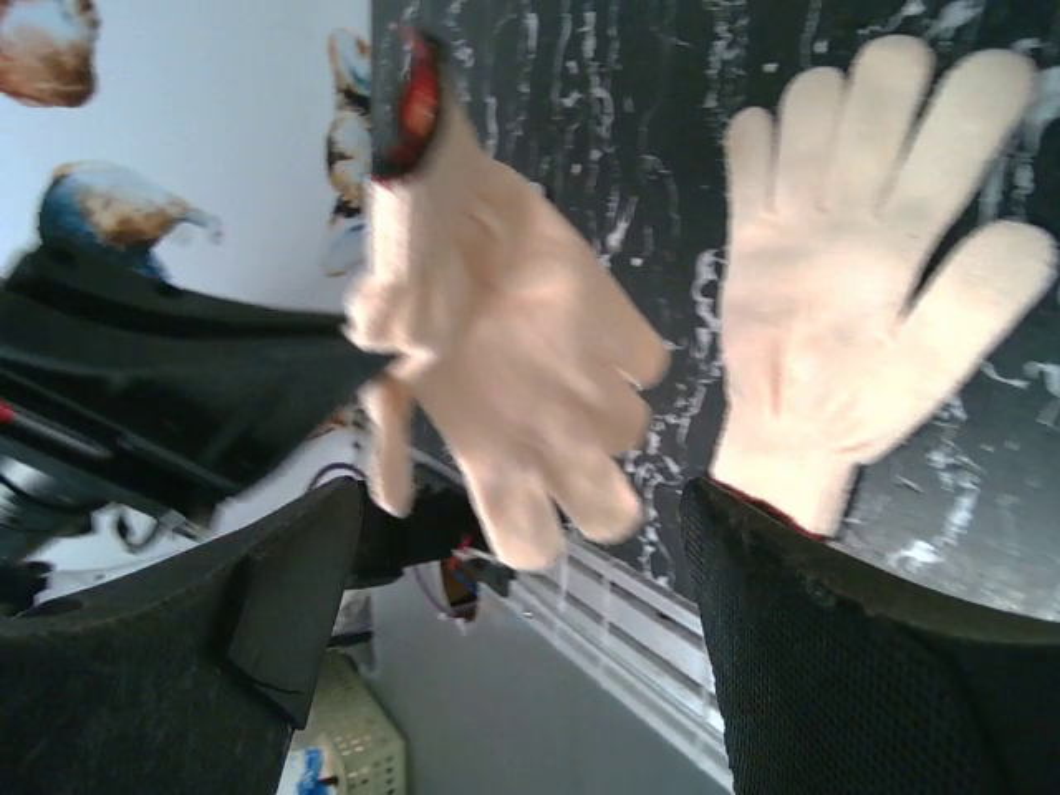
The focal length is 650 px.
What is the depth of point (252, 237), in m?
0.767
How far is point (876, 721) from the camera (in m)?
0.066
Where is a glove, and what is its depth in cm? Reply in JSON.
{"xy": [845, 356], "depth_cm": 28.3}
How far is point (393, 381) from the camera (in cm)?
23.1
